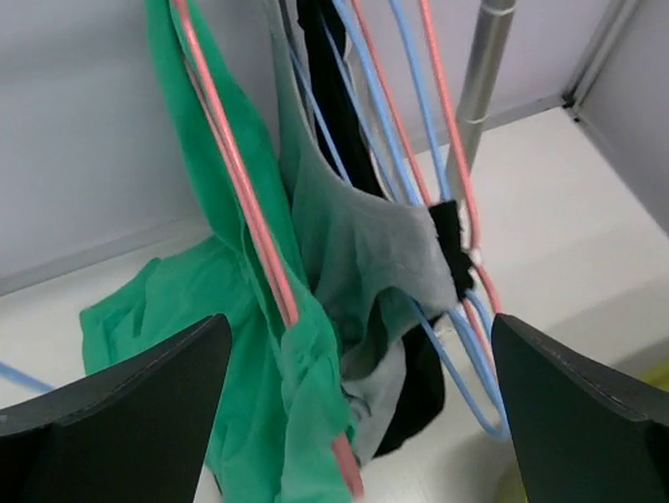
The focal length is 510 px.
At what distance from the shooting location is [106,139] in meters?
0.52

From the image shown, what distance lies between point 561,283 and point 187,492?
0.58 m

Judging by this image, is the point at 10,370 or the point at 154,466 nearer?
the point at 154,466

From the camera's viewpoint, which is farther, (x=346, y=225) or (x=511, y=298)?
(x=511, y=298)

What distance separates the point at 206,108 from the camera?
1.142ft

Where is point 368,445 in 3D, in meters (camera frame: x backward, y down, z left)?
(-0.455, 0.177, -0.031)

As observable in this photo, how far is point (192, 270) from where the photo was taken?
0.52m

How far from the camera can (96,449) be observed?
0.08m

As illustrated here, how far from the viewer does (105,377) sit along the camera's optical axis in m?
0.10

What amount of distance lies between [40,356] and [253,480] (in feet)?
0.94

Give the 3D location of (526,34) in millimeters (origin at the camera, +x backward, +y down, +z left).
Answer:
(-632, -275, -244)

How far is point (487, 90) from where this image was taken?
1.168 feet

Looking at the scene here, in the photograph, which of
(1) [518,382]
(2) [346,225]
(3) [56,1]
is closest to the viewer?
(1) [518,382]

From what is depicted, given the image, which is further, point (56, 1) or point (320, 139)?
point (56, 1)

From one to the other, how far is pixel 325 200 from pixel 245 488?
271 millimetres

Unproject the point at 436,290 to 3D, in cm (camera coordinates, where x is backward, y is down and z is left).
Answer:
(-21.9, 1.7, -4.5)

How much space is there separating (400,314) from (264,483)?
226 mm

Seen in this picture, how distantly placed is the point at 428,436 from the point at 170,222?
0.40 metres

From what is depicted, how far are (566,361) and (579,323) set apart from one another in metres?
0.54

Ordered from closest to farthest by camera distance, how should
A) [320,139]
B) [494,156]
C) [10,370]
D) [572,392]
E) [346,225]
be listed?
[572,392] → [346,225] → [320,139] → [10,370] → [494,156]

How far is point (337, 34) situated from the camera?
365mm

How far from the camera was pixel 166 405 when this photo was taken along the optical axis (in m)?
0.11

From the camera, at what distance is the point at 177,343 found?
0.12 metres
